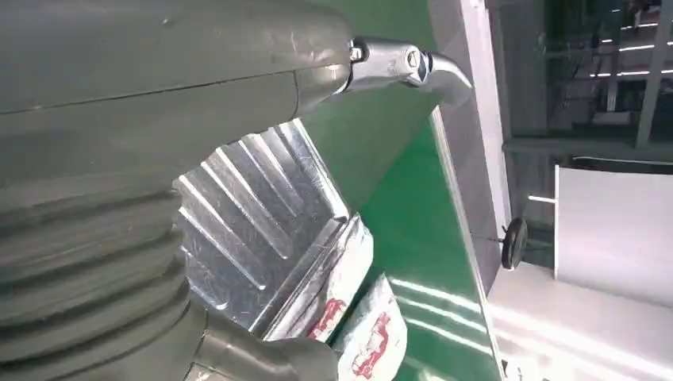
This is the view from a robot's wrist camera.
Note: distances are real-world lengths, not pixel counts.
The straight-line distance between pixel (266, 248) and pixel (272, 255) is 12 mm.
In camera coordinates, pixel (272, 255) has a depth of 353 mm.
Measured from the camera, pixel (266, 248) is 346 mm away.
